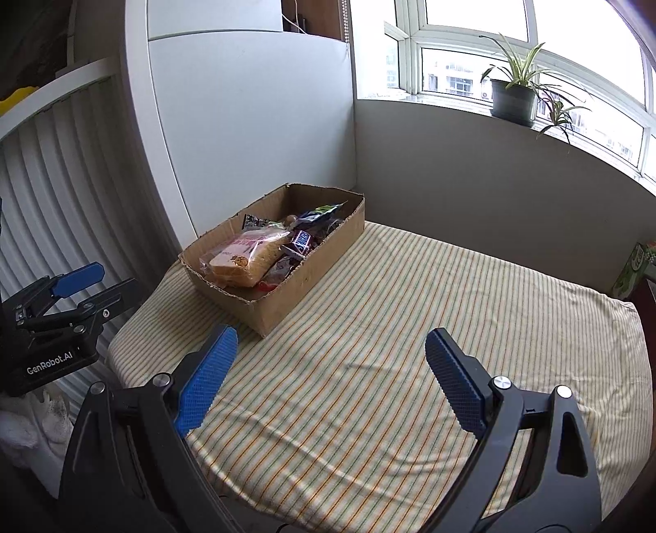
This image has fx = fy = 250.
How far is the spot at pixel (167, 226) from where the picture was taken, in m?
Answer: 0.348 m
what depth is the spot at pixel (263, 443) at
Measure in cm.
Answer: 17.6 cm
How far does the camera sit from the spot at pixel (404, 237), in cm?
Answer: 40.0 cm
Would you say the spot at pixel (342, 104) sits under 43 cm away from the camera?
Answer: No
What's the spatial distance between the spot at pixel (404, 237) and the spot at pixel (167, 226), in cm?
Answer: 38.9 cm
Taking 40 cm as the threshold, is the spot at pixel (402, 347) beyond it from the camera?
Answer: No
